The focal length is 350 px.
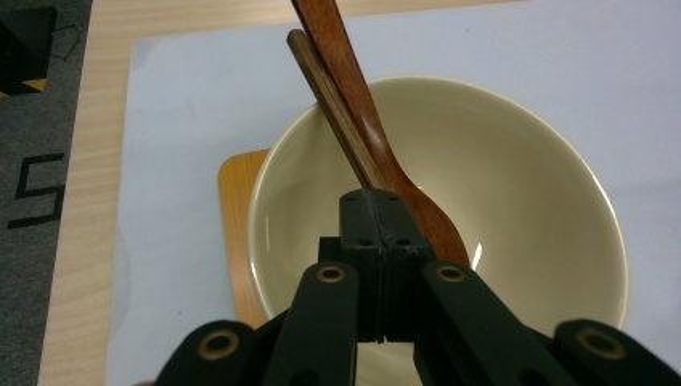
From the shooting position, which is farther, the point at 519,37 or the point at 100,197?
the point at 519,37

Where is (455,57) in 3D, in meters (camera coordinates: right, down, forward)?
(0.079, -0.094, 0.238)

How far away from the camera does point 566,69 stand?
0.237m

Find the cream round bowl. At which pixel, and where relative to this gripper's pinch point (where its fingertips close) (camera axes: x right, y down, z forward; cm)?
(514, 201), offset (6.5, -0.4, 3.4)

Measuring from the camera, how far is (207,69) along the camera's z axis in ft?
0.735

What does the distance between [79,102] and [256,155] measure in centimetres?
14.2

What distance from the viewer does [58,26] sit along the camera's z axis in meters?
1.122

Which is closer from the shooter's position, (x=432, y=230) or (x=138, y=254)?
(x=432, y=230)

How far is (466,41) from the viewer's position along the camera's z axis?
24.5 centimetres

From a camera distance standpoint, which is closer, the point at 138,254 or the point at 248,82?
the point at 138,254

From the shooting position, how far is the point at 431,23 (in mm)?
252

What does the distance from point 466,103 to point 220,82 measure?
0.154 metres

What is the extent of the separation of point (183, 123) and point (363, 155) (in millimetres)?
138

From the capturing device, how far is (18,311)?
75.6 centimetres

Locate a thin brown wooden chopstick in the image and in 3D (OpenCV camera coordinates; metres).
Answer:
(331, 105), at (-0.003, -0.032, 0.126)

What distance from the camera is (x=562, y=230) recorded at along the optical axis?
0.425 ft

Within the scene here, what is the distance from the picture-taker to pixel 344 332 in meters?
0.055

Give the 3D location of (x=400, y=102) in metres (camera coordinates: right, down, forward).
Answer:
(0.025, -0.037, 0.141)

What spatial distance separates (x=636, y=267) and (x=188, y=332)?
0.741 ft

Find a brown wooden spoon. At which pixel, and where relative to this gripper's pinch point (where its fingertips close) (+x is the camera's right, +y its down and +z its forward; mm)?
(378, 145), offset (4, -24, 8)
